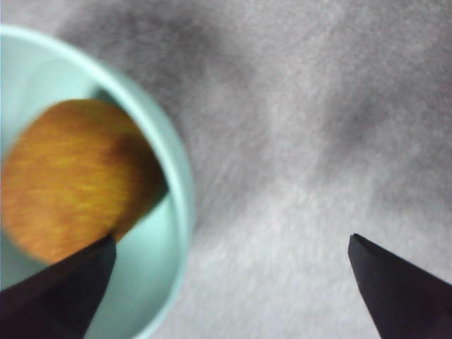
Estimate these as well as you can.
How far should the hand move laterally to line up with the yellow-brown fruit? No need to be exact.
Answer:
Estimate: 2 inches to the left.
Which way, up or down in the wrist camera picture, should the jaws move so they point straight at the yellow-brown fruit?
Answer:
Looks like up.
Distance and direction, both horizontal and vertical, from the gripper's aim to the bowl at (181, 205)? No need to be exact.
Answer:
Approximately 1 inch to the left and 1 inch up.
